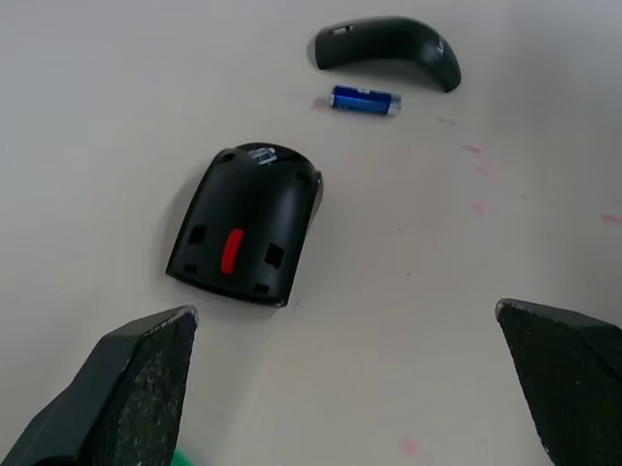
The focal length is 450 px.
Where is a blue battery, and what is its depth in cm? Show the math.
Location: (353, 99)
Edges: (331, 96), (400, 106)
Size in pixels = √((400 - 331)² + (106 - 96)²) = 70 px
Physical size ≈ 4.8 cm
Distance from the camera = focal length × physical size / size in pixels = 450 × 4.8 / 70 = 30.9 cm
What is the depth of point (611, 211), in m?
0.280
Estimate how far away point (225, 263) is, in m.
0.203
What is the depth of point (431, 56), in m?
0.318
